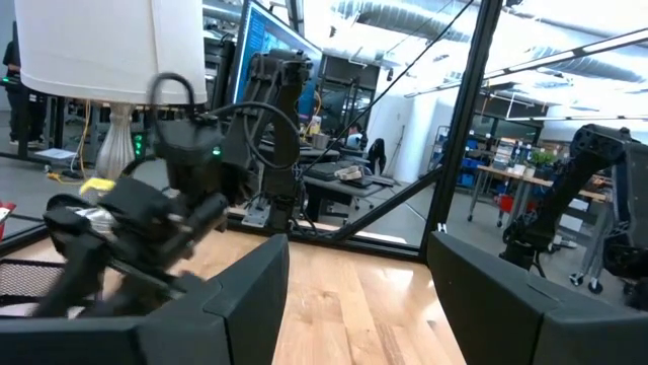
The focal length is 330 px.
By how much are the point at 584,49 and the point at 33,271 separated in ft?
14.38

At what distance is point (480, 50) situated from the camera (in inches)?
26.81

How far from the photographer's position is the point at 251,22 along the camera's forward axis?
120.3 cm

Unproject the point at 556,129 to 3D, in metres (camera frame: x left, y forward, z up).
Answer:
(-3.349, 4.736, 0.826)

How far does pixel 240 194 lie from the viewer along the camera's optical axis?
1.362 ft

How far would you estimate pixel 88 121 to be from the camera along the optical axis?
4005mm

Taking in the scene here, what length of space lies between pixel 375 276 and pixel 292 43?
118.7 centimetres

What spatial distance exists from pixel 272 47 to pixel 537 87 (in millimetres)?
4825

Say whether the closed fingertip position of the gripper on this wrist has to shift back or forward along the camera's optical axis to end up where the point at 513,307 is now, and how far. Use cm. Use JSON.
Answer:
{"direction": "back", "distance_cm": 4.5}

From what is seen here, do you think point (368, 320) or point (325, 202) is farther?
point (325, 202)

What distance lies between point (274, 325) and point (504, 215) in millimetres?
5300

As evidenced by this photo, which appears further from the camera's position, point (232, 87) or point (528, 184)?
point (528, 184)

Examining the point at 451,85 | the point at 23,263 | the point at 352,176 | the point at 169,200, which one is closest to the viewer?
the point at 169,200

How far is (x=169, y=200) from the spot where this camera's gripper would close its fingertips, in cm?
23.9

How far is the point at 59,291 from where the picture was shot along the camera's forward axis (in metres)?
0.27

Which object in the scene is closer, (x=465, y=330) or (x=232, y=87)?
(x=465, y=330)

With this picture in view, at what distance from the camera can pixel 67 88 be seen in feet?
1.39

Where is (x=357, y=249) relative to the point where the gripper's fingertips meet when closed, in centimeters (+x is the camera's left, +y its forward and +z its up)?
(-6.1, 64.2, -12.7)

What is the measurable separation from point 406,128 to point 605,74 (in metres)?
2.48

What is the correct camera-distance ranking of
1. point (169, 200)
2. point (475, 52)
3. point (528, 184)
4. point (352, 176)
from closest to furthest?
point (169, 200) → point (475, 52) → point (352, 176) → point (528, 184)

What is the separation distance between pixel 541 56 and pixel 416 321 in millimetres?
4380

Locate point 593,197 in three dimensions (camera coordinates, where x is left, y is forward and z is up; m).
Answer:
(-2.604, 3.162, -0.109)

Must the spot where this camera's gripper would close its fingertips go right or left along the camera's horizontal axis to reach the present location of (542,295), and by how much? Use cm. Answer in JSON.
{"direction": "right", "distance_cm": 3.2}

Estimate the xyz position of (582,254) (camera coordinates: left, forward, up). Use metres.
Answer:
(-3.031, 3.841, -0.816)

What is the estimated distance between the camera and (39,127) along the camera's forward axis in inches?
145.21

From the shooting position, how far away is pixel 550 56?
367.0cm

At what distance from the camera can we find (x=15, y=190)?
9.398ft
